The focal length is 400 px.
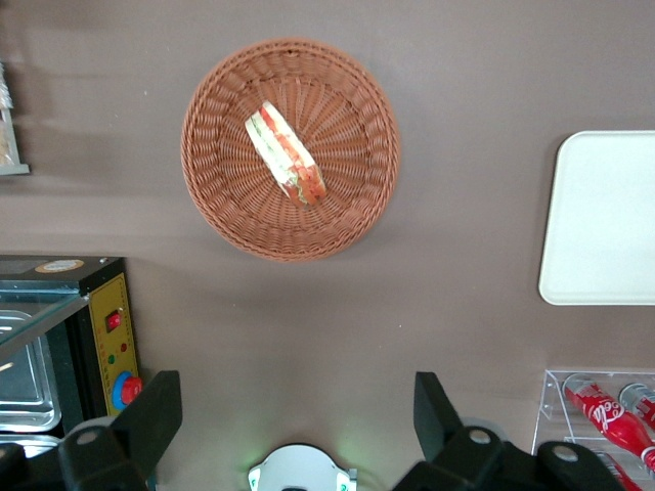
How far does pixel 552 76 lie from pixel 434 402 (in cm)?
58.0

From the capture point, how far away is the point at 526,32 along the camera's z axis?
531mm

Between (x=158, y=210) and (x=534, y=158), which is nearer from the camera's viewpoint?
(x=534, y=158)

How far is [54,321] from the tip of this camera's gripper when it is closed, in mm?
460

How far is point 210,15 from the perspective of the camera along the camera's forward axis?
539mm

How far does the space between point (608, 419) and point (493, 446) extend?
652 millimetres

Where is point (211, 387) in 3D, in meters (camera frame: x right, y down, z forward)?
(-0.211, 0.242, 0.702)

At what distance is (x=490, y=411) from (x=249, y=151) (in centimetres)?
59.7

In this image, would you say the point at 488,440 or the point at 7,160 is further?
the point at 7,160

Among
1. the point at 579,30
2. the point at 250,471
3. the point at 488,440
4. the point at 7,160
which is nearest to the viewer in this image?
the point at 488,440

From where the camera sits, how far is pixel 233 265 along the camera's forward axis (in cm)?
63.8

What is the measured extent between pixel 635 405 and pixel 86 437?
819 mm

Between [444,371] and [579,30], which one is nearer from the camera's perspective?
[579,30]

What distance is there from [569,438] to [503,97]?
59.9cm

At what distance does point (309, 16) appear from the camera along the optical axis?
21.09 inches

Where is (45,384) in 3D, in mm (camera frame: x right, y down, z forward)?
(-425, 199, 589)

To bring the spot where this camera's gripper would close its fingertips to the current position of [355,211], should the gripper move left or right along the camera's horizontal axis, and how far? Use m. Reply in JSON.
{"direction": "right", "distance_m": 0.049}

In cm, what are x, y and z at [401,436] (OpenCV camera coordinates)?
(12.9, 33.6, 71.7)

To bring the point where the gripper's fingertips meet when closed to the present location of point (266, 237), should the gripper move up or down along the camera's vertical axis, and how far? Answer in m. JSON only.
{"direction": "up", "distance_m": 0.072}

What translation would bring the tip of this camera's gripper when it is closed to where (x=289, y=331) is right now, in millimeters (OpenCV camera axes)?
(-57, 84, 503)

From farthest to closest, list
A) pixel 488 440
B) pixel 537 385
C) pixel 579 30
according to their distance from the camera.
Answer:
pixel 537 385 > pixel 579 30 > pixel 488 440

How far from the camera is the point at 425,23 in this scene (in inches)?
20.97

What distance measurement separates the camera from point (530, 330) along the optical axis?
2.133 ft

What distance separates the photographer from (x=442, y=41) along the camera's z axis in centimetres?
53.8

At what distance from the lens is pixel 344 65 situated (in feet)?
1.655

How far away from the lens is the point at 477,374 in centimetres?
67.7

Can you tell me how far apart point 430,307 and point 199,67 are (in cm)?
50.2
